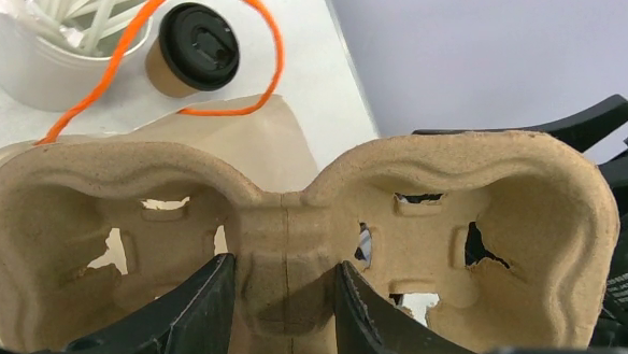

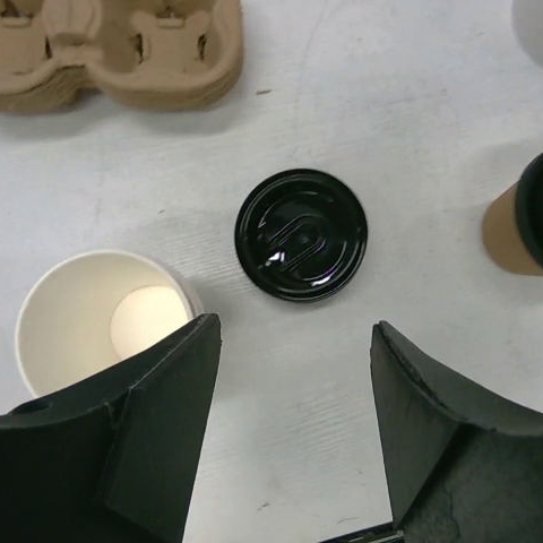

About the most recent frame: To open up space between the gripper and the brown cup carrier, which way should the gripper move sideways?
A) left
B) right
B

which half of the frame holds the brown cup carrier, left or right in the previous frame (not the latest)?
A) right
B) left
A

